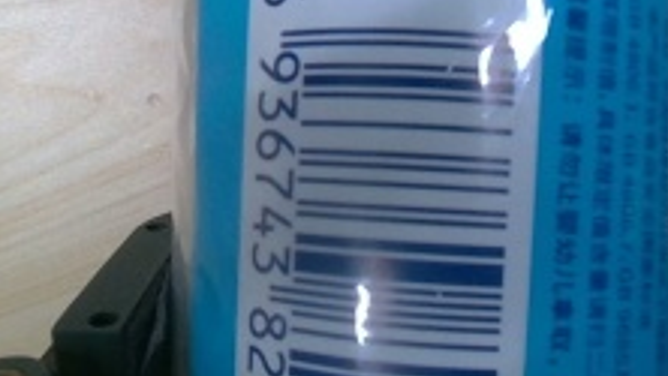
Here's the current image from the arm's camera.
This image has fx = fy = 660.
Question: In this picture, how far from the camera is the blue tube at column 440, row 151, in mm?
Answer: 59mm.

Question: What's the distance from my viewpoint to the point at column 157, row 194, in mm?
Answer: 187mm.

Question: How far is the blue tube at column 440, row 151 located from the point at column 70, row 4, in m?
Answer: 0.149m.

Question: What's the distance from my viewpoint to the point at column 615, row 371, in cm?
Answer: 6.2cm.

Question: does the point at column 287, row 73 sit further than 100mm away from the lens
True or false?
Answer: False.

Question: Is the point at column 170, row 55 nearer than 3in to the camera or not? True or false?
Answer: False.

